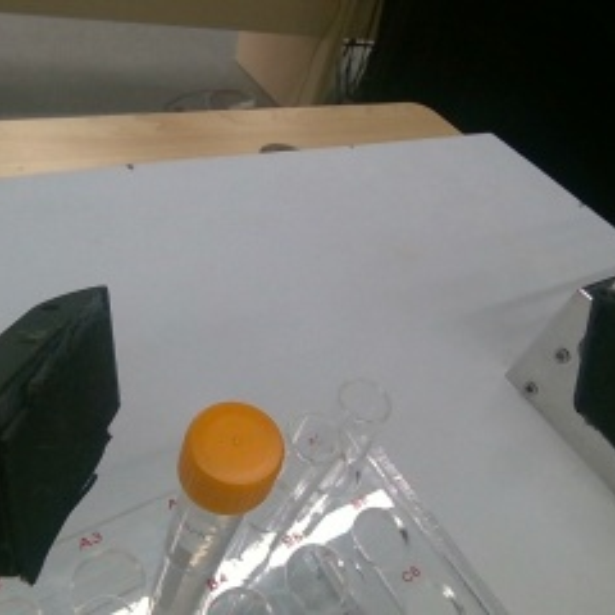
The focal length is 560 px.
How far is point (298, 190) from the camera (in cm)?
41.7
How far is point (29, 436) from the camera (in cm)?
6.9
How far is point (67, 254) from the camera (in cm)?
30.9
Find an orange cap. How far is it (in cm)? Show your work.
Position in the image: (231, 452)
Edges: (208, 509), (251, 408)
Span in the image = √((251 − 208)² + (509 − 408)²) = 110 px
Real span ≈ 2.2 cm
Depth = focal length × real span / span in the image = 560 × 2.2 / 110 = 11.2 cm
